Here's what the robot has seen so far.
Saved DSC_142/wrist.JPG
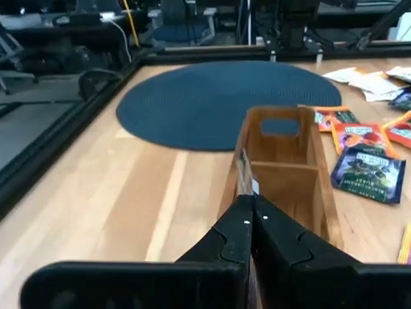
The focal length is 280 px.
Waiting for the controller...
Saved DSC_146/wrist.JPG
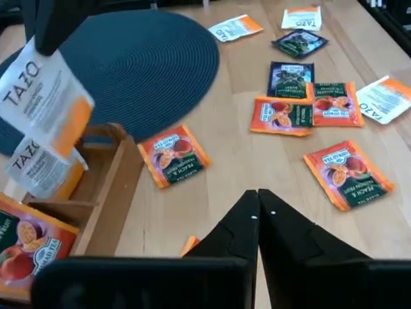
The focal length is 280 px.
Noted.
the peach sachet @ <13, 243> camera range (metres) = 0.2
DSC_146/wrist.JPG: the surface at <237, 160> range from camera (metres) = 0.3
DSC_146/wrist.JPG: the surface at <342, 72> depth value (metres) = 0.4
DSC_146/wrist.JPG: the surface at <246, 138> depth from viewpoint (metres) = 0.3
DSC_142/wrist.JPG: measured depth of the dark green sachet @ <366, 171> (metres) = 0.3
